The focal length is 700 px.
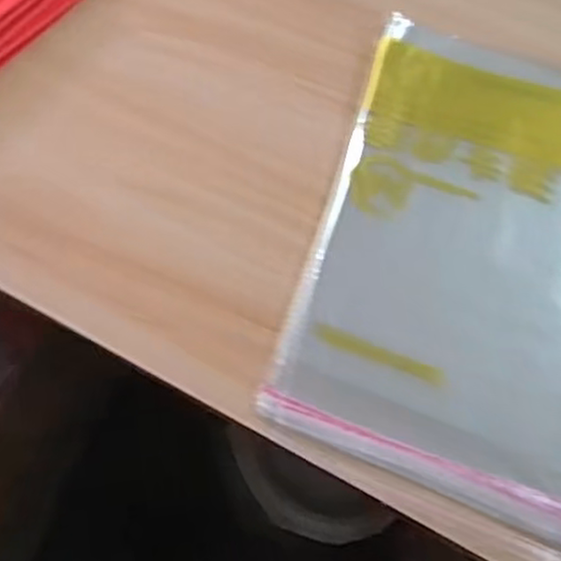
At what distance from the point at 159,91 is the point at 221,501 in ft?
1.300

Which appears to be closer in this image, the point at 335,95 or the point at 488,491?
the point at 488,491

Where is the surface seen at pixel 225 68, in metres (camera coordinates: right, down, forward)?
(-0.044, -0.169, 0.544)

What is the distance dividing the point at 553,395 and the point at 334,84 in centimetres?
26.8

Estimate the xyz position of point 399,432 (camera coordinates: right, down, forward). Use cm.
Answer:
(7.5, 9.7, 51.1)

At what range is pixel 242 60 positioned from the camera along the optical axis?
548 mm

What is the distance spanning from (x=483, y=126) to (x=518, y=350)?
0.172m

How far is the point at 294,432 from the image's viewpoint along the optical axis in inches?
19.26

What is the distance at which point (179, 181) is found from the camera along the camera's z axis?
1.733ft

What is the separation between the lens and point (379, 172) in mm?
546

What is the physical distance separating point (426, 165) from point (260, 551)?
388mm

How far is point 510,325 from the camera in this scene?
53.4 cm

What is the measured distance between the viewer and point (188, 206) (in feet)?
1.727

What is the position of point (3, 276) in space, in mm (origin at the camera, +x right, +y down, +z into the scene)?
(-198, -2, 488)

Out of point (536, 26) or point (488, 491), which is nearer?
point (488, 491)

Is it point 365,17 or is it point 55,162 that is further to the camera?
point 365,17

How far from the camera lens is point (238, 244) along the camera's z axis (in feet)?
1.714

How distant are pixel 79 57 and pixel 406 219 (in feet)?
0.933

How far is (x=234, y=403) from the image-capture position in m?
0.493

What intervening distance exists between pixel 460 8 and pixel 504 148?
0.135 meters

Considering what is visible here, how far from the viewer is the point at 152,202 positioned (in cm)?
52.5
